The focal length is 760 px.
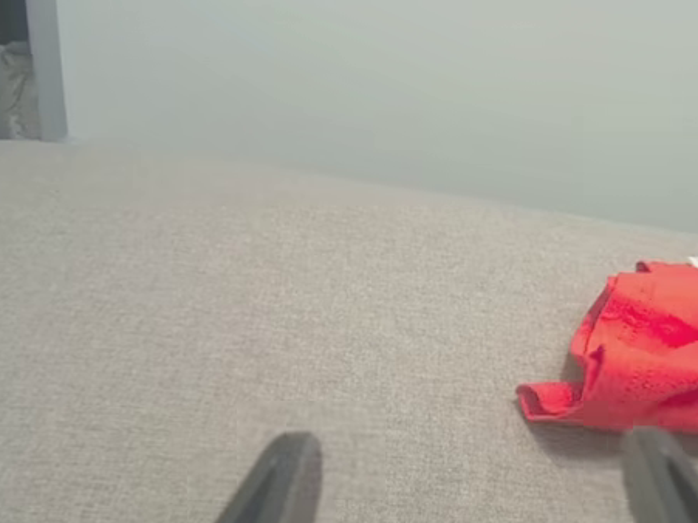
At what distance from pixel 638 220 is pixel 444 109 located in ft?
0.796

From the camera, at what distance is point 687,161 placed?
30.56 inches

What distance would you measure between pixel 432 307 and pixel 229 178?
0.593 ft

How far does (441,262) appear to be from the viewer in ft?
1.285

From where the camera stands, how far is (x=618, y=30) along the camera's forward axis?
2.381 feet

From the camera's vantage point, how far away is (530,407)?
0.280 meters

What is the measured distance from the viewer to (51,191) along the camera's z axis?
437 millimetres

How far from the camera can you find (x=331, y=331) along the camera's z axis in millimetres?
324

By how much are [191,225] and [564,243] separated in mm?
202

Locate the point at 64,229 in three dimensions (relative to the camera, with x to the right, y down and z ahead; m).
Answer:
(-0.133, -0.013, 0.394)

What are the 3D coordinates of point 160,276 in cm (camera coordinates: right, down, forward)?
(-8.2, 0.8, 35.7)

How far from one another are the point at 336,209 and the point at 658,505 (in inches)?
14.66

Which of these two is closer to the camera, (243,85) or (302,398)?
(302,398)

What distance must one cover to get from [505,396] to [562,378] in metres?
0.030

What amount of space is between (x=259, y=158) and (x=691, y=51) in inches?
17.48

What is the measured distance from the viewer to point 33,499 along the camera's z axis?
0.241 m

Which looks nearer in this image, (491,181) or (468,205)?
(468,205)

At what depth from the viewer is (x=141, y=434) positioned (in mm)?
266

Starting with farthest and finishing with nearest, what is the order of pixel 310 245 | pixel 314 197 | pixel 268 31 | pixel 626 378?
pixel 268 31, pixel 314 197, pixel 310 245, pixel 626 378

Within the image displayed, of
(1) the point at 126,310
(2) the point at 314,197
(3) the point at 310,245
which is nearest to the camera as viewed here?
(1) the point at 126,310

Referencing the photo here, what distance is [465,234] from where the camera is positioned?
16.98 inches

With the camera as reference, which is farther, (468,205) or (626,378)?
(468,205)

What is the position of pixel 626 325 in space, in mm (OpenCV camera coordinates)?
(120, 28, 321)
